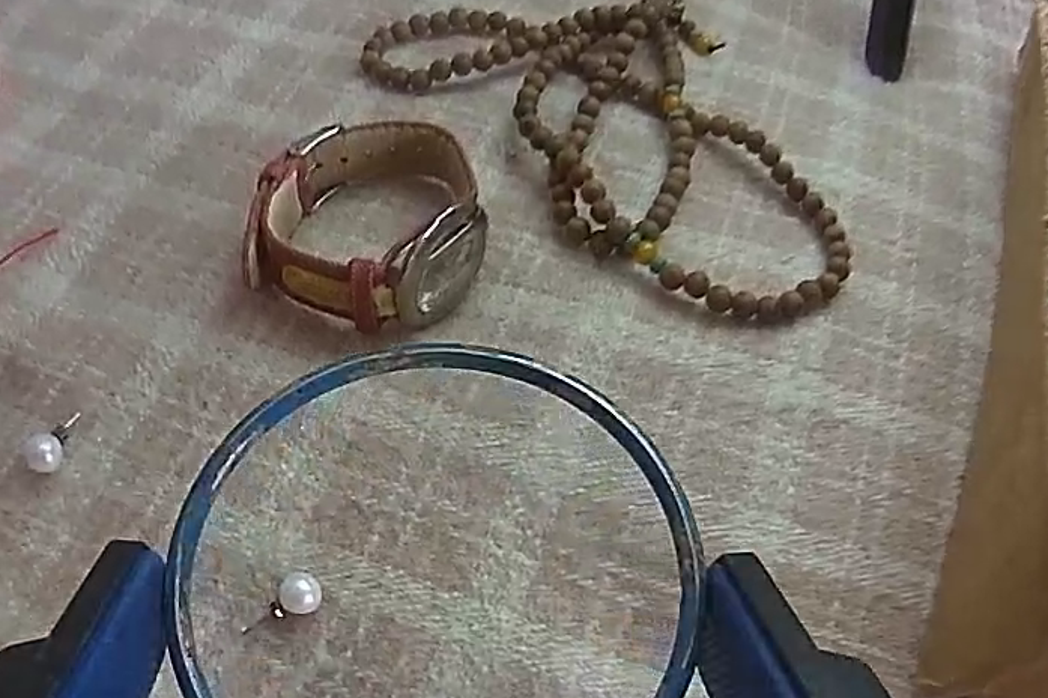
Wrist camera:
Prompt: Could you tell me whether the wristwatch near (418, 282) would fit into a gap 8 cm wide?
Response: Yes

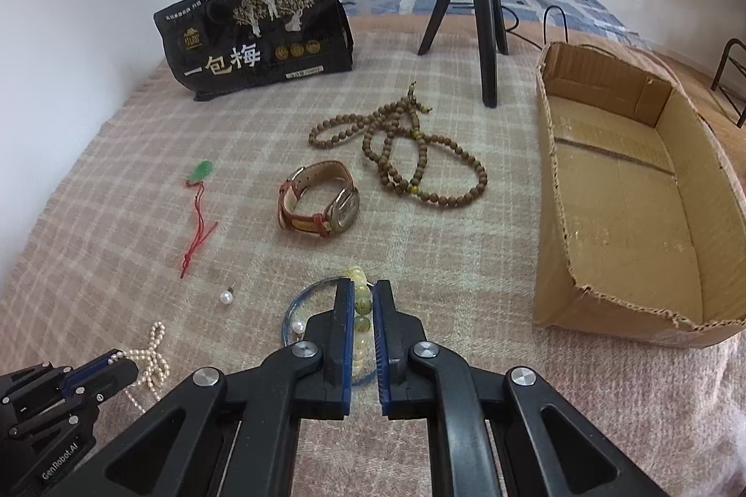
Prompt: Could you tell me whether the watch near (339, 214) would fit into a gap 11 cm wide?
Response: Yes

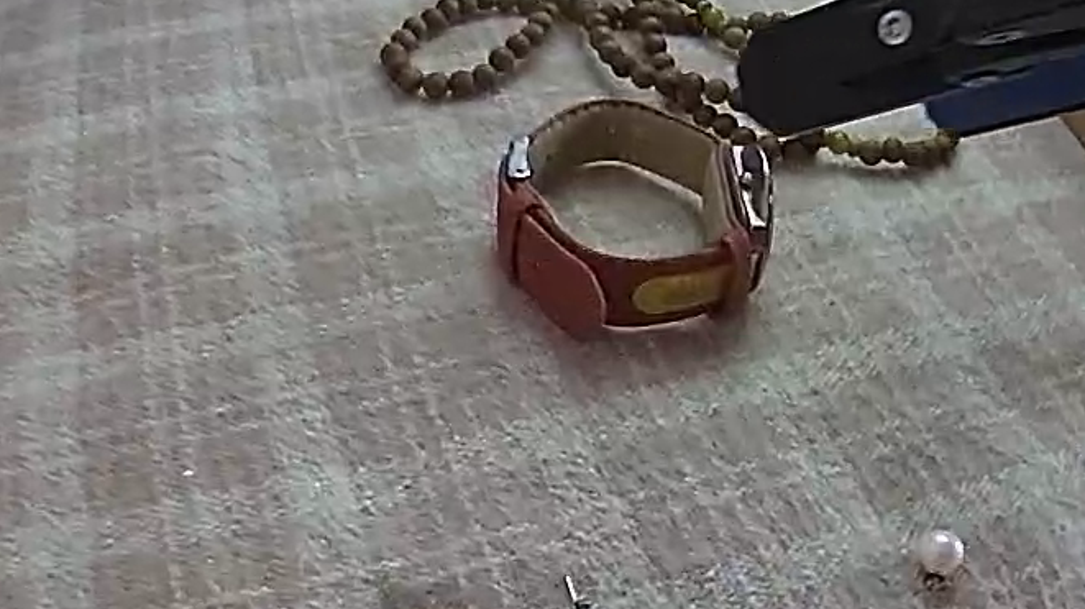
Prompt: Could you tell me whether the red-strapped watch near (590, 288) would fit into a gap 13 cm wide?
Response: Yes

